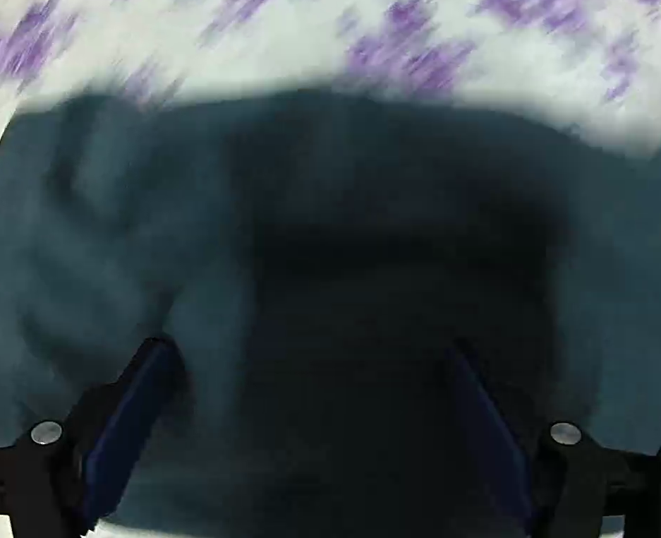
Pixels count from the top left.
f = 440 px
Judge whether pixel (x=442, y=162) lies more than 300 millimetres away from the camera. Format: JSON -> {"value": false}
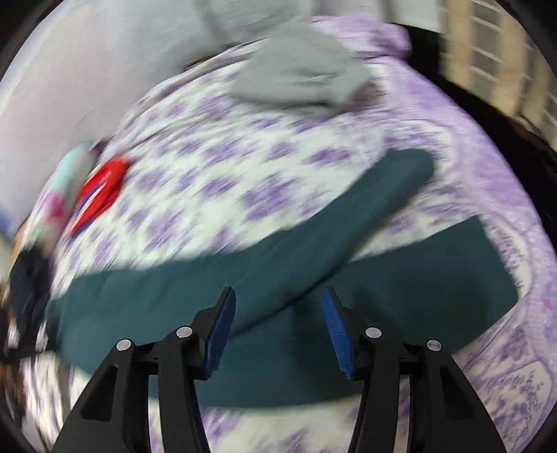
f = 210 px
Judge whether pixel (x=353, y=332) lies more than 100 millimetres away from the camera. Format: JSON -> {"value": false}
